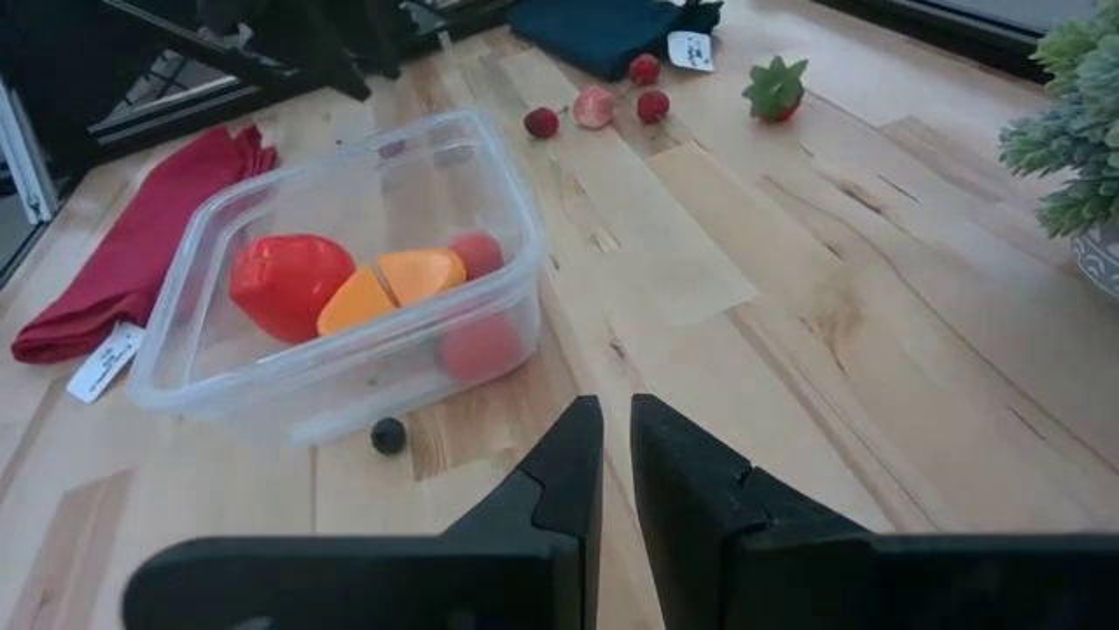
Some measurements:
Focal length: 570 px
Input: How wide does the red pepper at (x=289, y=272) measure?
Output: 2.1 in
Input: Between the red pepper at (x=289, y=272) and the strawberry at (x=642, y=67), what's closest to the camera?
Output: the red pepper
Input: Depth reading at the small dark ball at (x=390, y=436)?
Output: 9.7 in
